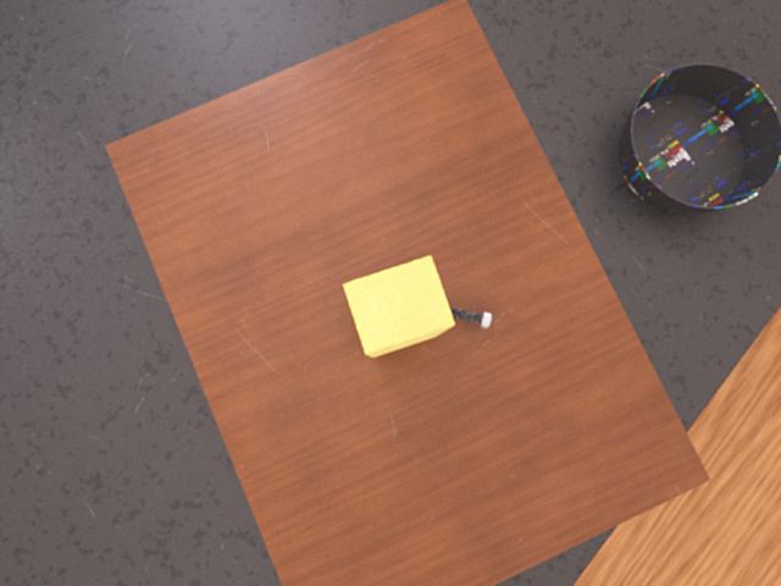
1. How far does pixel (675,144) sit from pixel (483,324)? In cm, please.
21.0
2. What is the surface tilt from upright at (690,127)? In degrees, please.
90
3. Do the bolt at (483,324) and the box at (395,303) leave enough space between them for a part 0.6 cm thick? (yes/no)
No
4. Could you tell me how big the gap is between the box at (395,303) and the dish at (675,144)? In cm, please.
17.7
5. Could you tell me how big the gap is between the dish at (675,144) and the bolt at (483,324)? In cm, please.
14.6
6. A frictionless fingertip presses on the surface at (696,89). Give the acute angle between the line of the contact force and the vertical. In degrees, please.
78
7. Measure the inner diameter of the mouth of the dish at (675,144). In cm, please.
10.7
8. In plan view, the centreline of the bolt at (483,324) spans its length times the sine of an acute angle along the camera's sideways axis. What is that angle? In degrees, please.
77
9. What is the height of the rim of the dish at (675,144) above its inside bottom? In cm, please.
3.4
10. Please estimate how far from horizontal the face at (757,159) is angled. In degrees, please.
80
